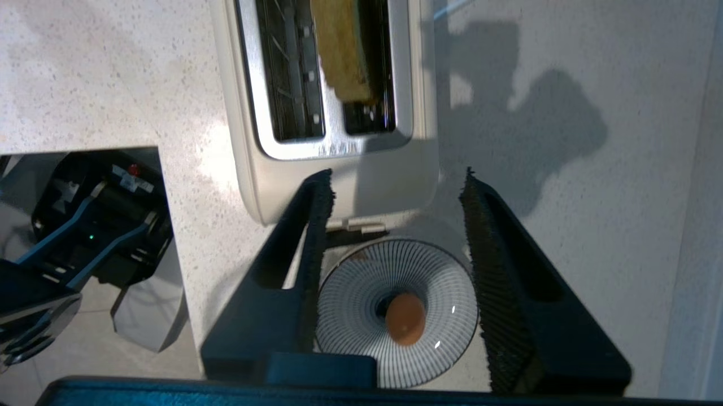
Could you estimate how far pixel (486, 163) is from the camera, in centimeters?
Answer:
roughly 40.5 centimeters
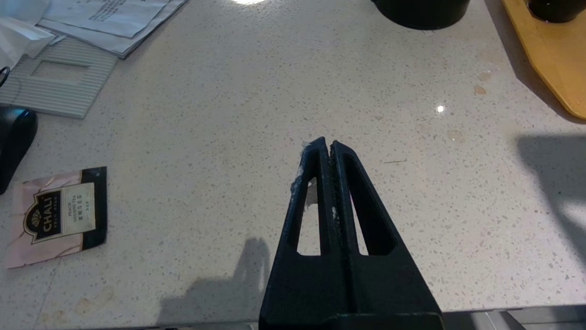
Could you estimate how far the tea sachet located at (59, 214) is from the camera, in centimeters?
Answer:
roughly 33.0 centimeters
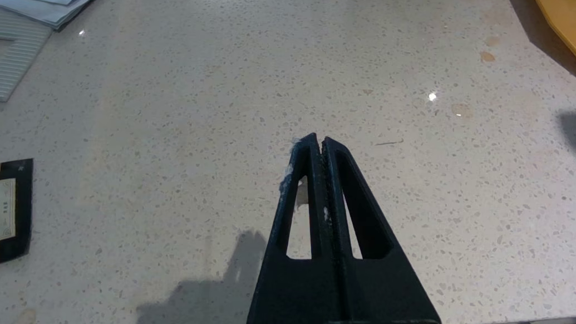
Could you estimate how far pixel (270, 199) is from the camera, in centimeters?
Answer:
roughly 28.4 centimeters
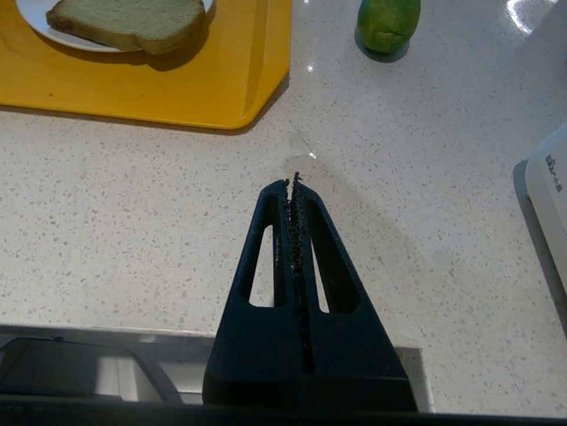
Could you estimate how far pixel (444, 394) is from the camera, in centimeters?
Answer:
roughly 26.1 centimeters
